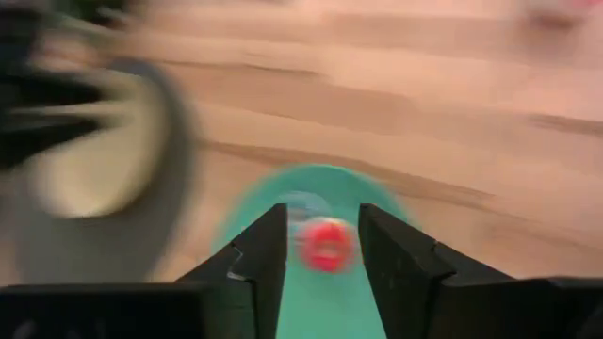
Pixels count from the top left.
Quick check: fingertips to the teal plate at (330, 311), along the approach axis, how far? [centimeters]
approximately 11.6 cm
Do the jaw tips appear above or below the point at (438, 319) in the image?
above
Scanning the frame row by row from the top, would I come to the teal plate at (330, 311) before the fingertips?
no
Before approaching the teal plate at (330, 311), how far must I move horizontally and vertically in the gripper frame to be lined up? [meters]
right 0.017 m; down 0.161 m
